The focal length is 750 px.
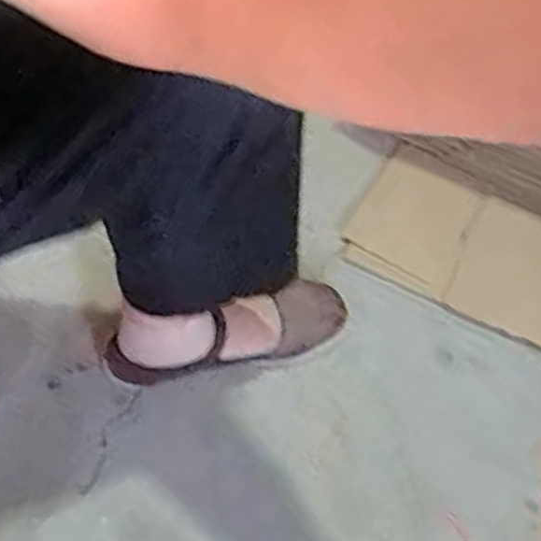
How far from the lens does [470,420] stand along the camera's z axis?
0.689 metres

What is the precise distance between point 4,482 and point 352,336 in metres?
0.338

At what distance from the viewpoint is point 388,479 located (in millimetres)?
668

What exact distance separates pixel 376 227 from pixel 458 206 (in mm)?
83

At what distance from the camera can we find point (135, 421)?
0.670m

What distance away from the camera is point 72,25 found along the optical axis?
25.9 cm

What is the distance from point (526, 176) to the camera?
29.56 inches

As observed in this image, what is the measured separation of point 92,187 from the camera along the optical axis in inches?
14.29

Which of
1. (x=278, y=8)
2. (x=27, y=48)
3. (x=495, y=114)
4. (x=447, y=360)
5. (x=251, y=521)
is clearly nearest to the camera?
(x=495, y=114)

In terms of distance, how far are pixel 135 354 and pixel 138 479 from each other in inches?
4.59

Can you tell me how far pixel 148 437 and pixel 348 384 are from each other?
18.9 cm

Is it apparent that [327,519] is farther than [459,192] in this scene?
No

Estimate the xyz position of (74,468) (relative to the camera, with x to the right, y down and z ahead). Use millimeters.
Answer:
(-172, 173, 648)

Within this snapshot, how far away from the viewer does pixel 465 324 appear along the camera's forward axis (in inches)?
28.22

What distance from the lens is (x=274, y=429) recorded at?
680mm

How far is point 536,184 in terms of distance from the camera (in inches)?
29.57

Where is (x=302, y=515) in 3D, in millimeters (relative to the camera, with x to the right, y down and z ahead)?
(26, 210, 651)

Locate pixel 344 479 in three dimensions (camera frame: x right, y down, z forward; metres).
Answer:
(0.064, 0.183, 0.666)

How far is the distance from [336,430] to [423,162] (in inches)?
11.57

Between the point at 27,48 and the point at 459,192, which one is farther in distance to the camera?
the point at 459,192

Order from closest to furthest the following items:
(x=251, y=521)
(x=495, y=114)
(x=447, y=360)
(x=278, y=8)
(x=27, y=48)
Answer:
(x=495, y=114) → (x=278, y=8) → (x=27, y=48) → (x=251, y=521) → (x=447, y=360)

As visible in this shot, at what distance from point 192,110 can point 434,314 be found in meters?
0.443

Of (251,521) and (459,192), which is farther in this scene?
(459,192)
